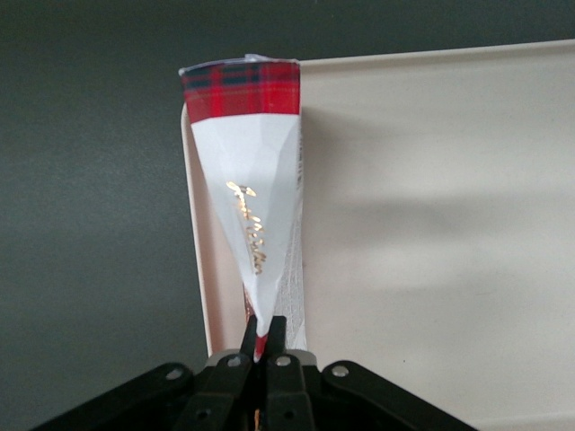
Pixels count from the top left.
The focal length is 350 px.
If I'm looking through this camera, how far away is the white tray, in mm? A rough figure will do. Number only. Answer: 236
